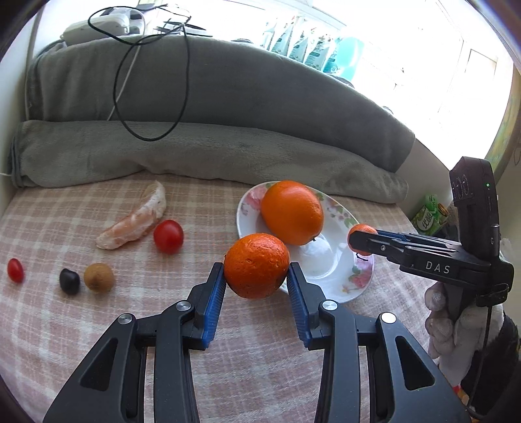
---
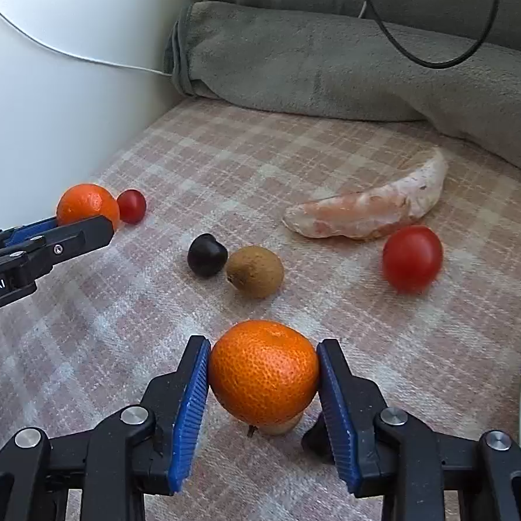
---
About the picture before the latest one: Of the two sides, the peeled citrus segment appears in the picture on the left.
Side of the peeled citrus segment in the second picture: right.
